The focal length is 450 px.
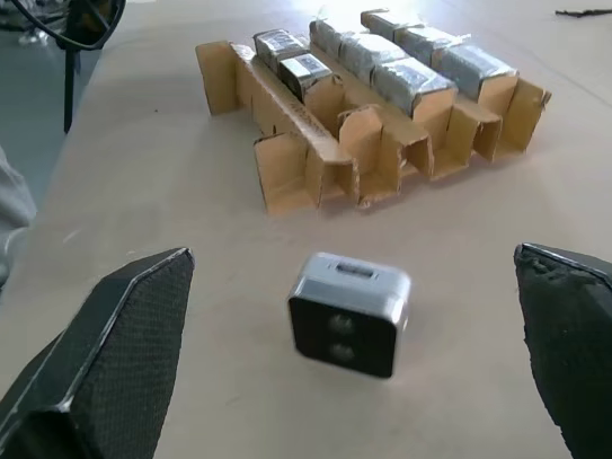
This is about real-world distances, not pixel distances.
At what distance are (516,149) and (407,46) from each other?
10.6 centimetres

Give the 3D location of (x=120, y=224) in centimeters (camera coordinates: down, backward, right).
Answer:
(-0.3, -24.8, -10.3)

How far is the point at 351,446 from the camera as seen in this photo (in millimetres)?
145

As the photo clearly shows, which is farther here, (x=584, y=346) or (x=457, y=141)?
(x=457, y=141)

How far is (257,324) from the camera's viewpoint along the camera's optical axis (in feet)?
0.608

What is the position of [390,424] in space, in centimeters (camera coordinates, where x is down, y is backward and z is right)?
(6.6, -15.0, 2.9)

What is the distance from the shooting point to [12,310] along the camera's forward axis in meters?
0.205

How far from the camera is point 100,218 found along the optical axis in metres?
0.254

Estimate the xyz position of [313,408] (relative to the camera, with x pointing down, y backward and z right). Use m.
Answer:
(0.063, -0.156, 0.003)

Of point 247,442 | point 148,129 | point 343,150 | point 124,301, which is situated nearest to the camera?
point 124,301

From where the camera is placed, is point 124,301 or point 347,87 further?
point 347,87

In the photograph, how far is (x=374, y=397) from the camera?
0.158m

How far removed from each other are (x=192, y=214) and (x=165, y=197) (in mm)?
27

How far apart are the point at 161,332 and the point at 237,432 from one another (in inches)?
3.18

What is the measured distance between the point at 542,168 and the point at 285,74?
0.547 feet

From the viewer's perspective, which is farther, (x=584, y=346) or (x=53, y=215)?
(x=53, y=215)

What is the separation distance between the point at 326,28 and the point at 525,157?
0.170 m

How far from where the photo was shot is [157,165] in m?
0.290

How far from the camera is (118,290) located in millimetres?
72

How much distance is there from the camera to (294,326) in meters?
0.168

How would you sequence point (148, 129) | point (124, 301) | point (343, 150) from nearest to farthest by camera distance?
point (124, 301)
point (343, 150)
point (148, 129)

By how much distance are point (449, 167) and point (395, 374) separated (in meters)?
0.139

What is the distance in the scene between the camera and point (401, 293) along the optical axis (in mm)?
157
